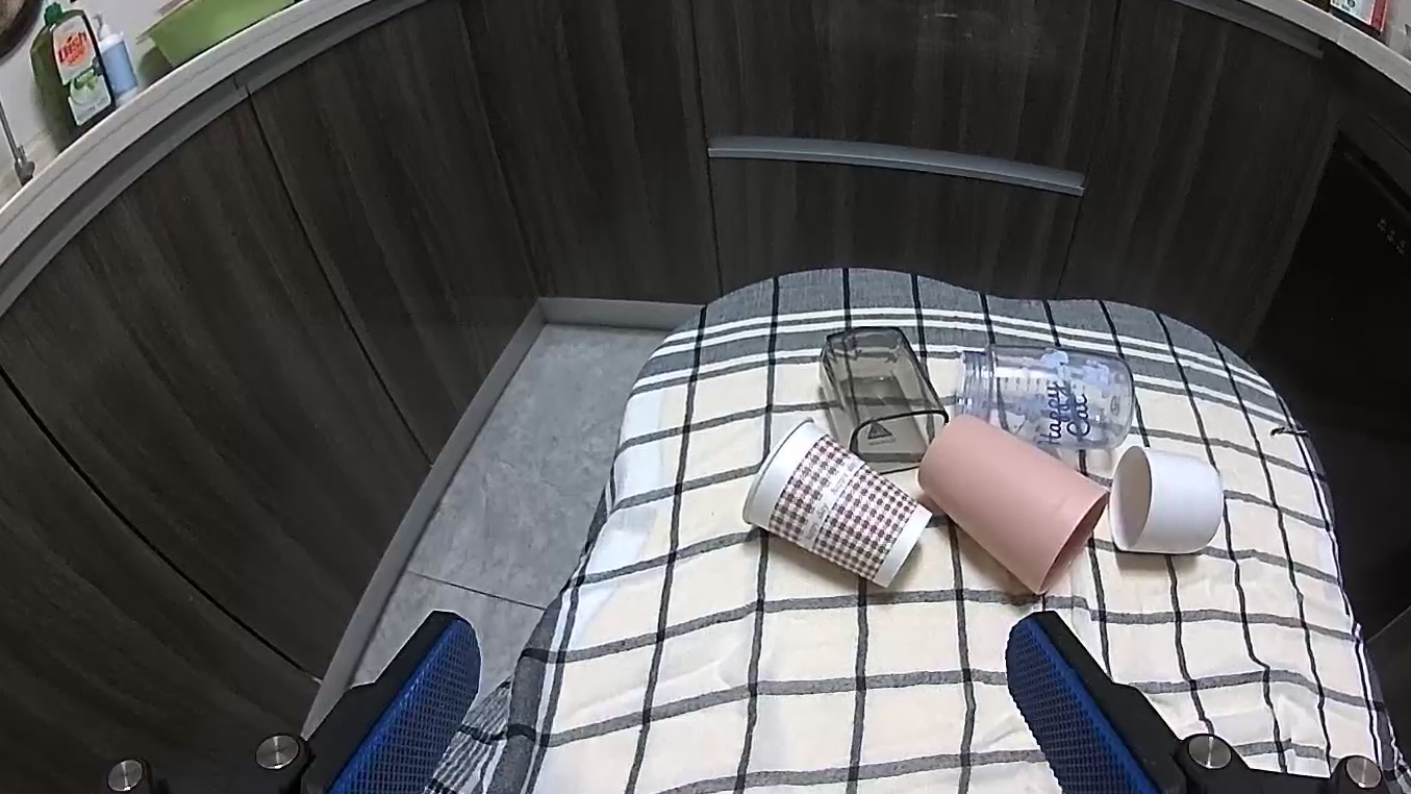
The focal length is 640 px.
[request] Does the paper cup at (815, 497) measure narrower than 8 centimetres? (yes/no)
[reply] Yes.
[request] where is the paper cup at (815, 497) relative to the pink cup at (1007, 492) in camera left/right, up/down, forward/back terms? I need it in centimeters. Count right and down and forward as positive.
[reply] -10.9, 0.2, 0.8
